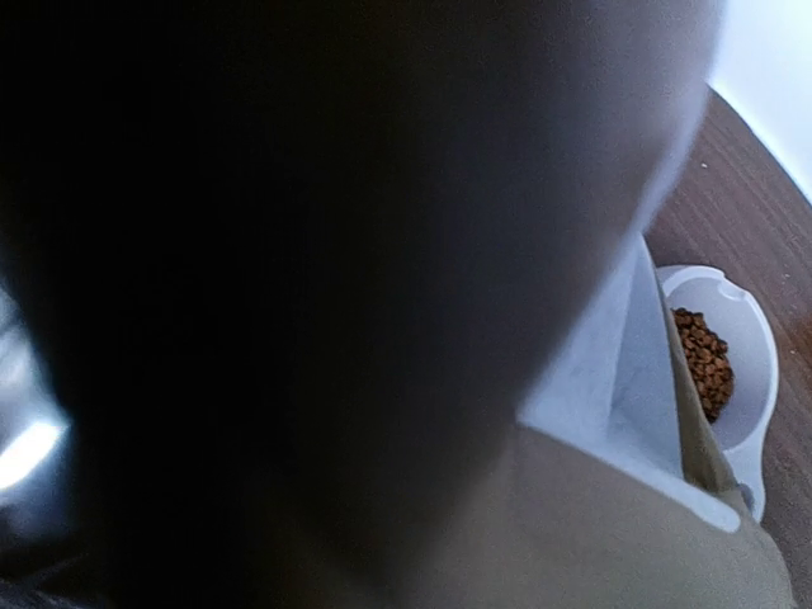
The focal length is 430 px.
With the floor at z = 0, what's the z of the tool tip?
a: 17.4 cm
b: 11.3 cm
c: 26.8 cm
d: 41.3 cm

a

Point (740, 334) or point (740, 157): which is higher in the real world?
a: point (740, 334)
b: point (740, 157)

a

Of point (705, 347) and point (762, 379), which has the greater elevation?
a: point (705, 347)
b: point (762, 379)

b

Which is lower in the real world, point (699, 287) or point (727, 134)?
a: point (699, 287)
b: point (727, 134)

b

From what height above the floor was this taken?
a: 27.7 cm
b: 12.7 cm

a

